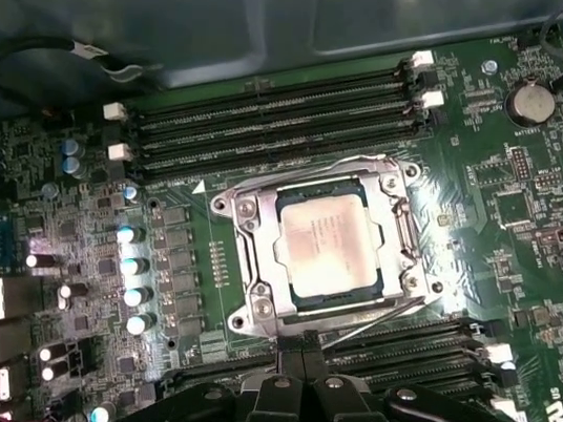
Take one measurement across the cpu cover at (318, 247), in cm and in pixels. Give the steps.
True size: about 8.4 cm
Edges: (240, 263), (416, 229)
Apparent size = sqrt((416 - 240)^2 + (263 - 229)^2) = 179 px
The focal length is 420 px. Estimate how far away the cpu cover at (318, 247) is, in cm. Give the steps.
Distance = focal length * true size / apparent size = 420 * 8.4 / 179 = 19.7 cm
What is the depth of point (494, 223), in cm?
19.9
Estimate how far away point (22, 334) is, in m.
0.18
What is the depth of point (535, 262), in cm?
19.6
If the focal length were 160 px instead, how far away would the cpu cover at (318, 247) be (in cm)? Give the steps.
Distance = focal length * true size / apparent size = 160 * 8.4 / 179 = 7.5 cm
